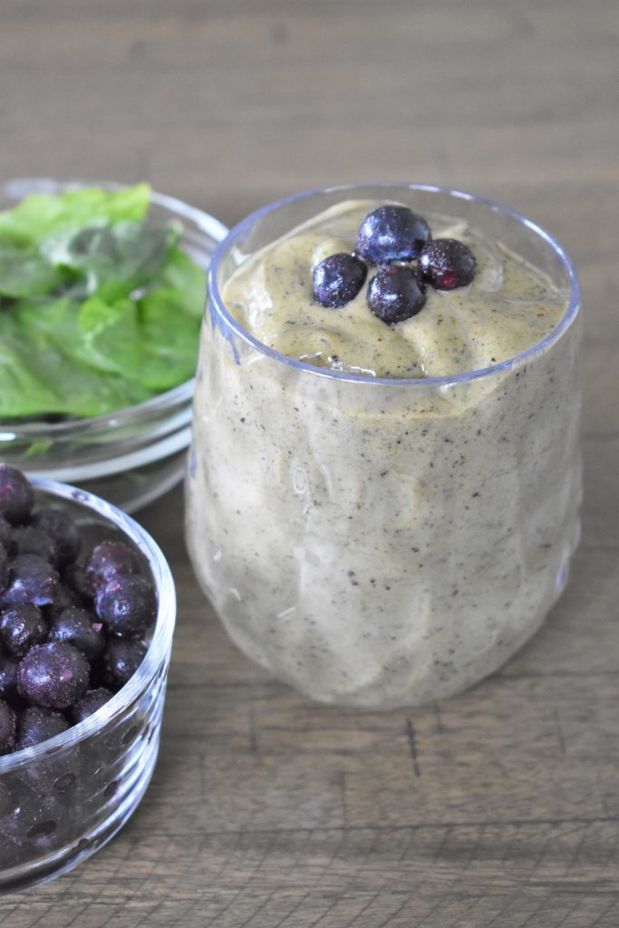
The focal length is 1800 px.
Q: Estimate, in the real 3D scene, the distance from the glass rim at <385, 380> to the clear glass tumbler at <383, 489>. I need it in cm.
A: 2.3 centimetres
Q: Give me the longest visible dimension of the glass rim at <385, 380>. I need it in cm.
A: 7.6 centimetres
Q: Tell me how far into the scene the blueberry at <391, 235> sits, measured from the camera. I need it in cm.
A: 36.5 centimetres
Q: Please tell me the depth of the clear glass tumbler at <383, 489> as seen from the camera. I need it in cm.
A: 35.8 centimetres
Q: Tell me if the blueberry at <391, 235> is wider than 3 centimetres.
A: no
